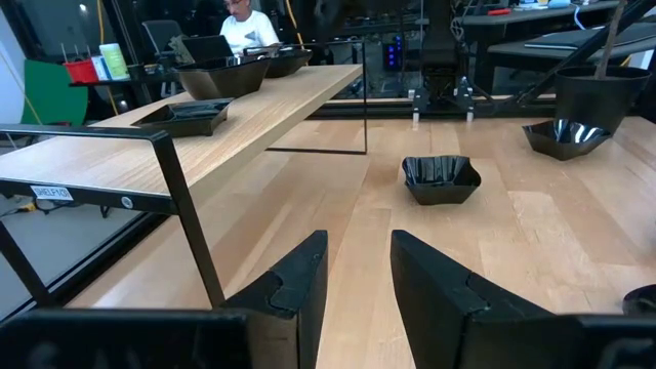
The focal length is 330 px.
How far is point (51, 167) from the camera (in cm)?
22.3
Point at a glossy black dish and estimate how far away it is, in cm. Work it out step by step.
Pixel: (443, 178)
Endpoints: (405, 181), (480, 179)
Apparent span = sqrt((480 - 405)**2 + (181 - 179)**2) = 75 px
True span ~ 8.7 cm
Depth = focal length * true span / apparent span = 330 * 8.7 / 75 = 38.3 cm
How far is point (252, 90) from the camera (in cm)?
37.9
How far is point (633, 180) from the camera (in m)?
0.41
